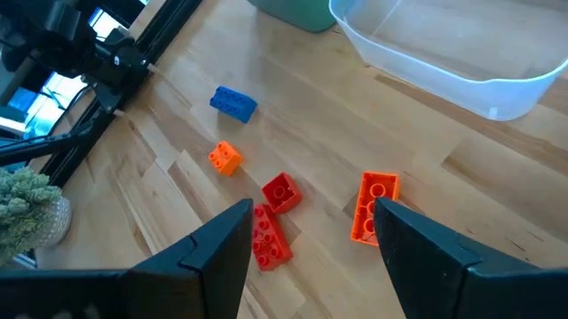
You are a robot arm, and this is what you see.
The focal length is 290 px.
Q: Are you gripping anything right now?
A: No, your fingers are open and empty.
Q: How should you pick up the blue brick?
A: Close your fingers gently on two opposite sides of it and lift it straight up.
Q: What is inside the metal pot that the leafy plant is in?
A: The plant's pot is white and textured, and doesn't look like metal.
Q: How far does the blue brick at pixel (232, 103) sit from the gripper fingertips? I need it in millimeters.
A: 309 mm
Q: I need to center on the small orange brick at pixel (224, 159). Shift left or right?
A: Left
